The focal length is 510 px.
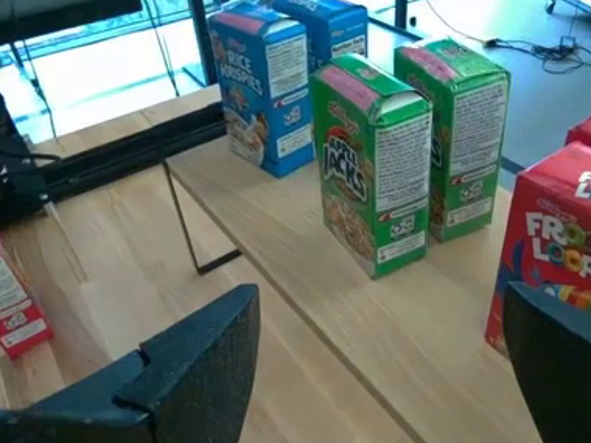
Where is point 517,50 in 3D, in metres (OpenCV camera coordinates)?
(1.325, -1.022, 2.890)

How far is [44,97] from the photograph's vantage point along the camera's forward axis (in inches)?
111.17

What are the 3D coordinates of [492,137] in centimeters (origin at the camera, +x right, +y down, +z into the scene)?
(12.4, -5.3, 30.6)

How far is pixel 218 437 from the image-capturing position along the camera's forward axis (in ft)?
0.272

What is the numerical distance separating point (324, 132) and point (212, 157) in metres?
0.175

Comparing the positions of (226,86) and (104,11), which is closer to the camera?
(226,86)

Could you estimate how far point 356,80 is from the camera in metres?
0.281

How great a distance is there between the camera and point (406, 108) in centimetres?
26.0

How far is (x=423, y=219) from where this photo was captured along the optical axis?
1.034 feet

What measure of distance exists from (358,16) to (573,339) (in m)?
0.359

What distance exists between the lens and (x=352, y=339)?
0.300 meters

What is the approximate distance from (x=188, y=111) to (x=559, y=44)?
2846 mm

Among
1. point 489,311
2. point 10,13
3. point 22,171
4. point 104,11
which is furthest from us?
point 104,11

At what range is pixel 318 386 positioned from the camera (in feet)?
1.457

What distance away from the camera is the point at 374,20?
332.1 centimetres

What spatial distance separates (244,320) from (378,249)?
229 mm

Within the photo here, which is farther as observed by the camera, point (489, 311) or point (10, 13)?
point (10, 13)

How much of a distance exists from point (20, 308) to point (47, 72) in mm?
3089

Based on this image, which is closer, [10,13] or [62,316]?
[62,316]

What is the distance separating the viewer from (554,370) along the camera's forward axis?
0.081 m

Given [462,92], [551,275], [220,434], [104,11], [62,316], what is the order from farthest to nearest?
[104,11] > [62,316] > [462,92] > [551,275] > [220,434]

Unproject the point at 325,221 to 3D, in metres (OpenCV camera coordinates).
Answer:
(0.024, 0.000, 0.375)

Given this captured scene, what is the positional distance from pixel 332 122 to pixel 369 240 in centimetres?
7.6
